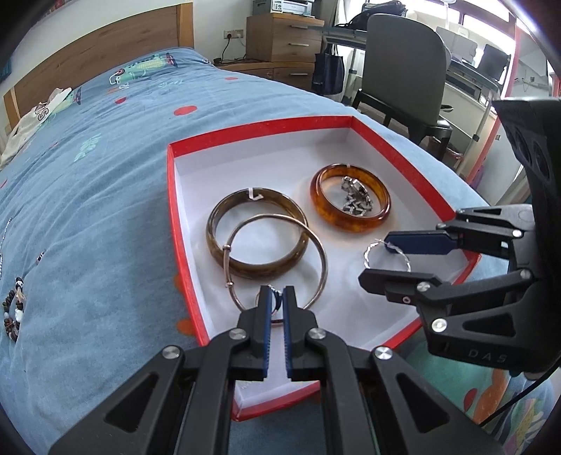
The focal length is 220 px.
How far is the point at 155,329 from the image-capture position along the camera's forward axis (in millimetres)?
105

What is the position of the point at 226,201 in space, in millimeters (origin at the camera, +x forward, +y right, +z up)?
(162, -40, 27)

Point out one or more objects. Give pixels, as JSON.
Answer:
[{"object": "thin metal bangle", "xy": [321, 252]}, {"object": "chair", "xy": [403, 67]}, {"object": "twisted silver hoop earring", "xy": [367, 252]}, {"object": "beaded bracelet", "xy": [14, 315]}, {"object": "dark olive bangle", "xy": [224, 210]}, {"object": "amber bangle", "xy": [351, 224]}]

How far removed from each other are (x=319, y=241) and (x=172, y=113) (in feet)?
1.152

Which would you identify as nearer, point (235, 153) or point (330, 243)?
point (330, 243)

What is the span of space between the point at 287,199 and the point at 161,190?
0.118m

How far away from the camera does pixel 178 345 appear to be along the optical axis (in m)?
0.102

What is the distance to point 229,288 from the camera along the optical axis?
4.85 inches

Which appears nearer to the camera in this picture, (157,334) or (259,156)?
(157,334)

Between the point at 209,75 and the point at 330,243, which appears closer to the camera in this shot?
the point at 330,243

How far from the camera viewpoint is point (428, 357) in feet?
0.332

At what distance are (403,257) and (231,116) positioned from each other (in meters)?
0.284

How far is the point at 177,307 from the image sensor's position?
116mm

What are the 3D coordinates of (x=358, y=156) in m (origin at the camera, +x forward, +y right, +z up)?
(0.221, 0.092, 0.090)

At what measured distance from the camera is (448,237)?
0.113 m

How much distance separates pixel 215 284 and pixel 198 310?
0.110 feet

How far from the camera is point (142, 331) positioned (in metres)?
0.102

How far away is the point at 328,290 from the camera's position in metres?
0.135
